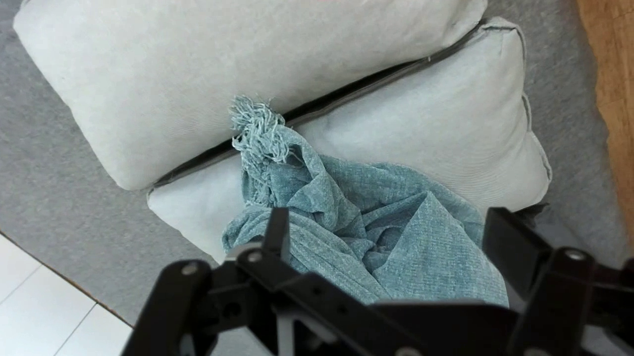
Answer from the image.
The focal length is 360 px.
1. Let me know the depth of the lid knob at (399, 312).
Not in this picture
2. Find the blanket. Give the pixel, then the depth in cm.
(435, 252), 49.4 cm
3. Which is at less depth: the spot at (34, 179) or the spot at (86, 283)?
The spot at (34, 179)
